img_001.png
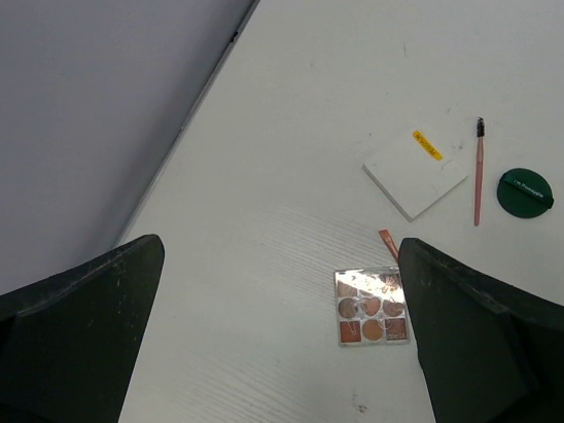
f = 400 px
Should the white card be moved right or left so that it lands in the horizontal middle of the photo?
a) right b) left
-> b) left
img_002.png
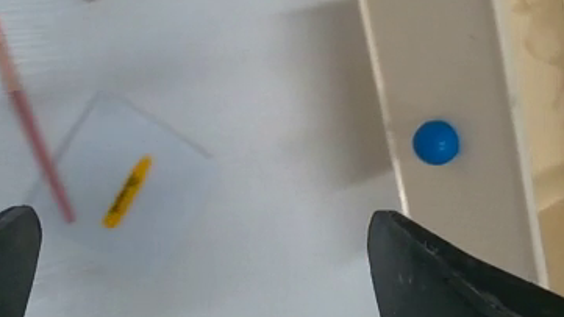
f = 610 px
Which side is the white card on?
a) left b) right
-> a) left
